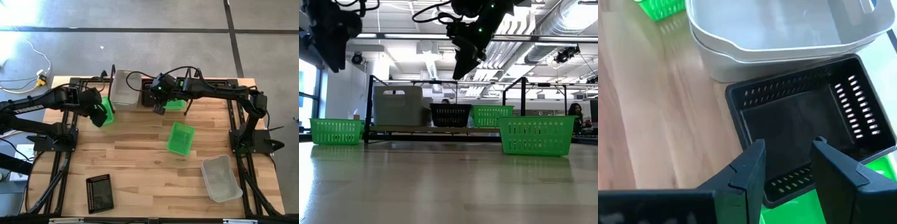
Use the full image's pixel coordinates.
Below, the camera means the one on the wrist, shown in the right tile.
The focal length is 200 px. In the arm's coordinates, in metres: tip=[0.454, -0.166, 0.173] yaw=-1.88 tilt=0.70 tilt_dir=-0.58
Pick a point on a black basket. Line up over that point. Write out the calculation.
Black basket: pixel (809, 127)
Going straight down, the gripper lands at: (747, 166)
Gap right in the picture ≈ 0.092 m
Gap up in the picture ≈ 0.059 m
Picture right, in the arm's axes = (cos(yaw), sin(yaw)) = (cos(-1.88), sin(-1.88)) = (-0.304, -0.953)
Picture up, in the arm's axes = (-sin(yaw), cos(yaw)) = (0.953, -0.304)
Move = gap right × picture right + gap up × picture up = 0.092 × (-0.304, -0.953) + 0.059 × (0.953, -0.304) = (0.028, -0.106) m
Target = tip + move = (0.454, -0.166) + (0.028, -0.106) = (0.482, -0.272) m
Distance to move = √(0.028² + (-0.106)²) = 0.110 m
Already lined up (within 0.02 m)? 0.110 ≥ 0.02, so no
